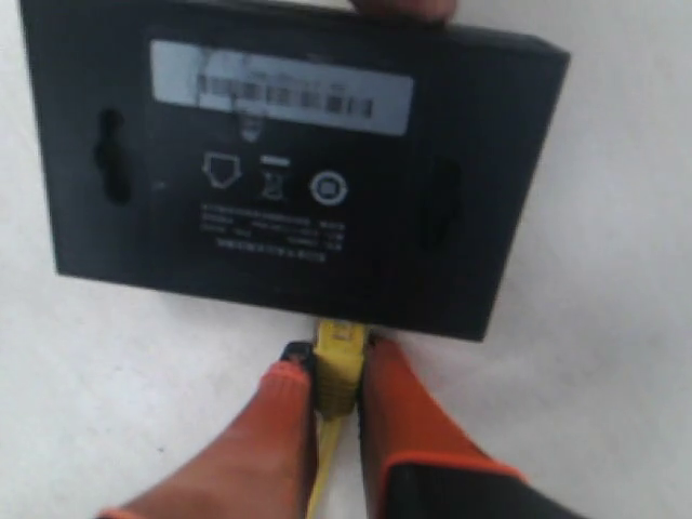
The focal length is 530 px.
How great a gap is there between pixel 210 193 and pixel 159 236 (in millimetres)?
13

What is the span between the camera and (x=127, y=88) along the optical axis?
82 mm

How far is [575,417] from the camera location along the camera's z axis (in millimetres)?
123

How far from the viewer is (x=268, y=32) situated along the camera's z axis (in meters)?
0.077

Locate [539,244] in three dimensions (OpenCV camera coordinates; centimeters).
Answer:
(4.2, 0.2, 11.4)

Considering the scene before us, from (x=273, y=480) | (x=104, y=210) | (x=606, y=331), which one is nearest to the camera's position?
(x=273, y=480)

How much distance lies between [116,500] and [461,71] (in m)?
0.134

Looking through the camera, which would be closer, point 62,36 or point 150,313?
point 62,36

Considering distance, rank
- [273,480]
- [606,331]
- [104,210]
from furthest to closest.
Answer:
[606,331], [104,210], [273,480]

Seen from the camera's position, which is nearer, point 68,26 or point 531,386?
point 68,26

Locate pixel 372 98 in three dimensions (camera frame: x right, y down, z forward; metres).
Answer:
(0.004, -0.021, 0.079)

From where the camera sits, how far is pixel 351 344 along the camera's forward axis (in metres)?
0.110

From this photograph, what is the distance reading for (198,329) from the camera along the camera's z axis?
126 mm

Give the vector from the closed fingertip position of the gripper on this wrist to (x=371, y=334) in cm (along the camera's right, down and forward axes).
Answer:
(0.7, -1.0, 0.1)

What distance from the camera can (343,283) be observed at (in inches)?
3.65

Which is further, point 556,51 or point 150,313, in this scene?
point 150,313

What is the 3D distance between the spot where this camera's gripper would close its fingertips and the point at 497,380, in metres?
0.036

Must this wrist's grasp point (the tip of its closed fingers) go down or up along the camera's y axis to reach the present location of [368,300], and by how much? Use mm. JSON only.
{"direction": "up", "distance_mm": 21}

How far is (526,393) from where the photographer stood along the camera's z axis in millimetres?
122

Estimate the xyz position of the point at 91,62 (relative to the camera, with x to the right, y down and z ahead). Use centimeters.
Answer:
(-3.8, -2.6, 8.1)

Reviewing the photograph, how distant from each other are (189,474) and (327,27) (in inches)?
2.47

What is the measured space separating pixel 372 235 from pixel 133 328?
0.231 feet

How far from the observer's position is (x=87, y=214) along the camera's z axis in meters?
0.092

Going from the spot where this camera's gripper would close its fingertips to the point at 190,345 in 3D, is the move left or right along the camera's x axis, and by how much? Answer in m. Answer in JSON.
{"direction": "left", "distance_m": 0.036}

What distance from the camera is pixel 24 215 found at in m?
0.123

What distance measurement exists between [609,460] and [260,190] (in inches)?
4.04

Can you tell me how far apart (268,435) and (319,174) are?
40 mm
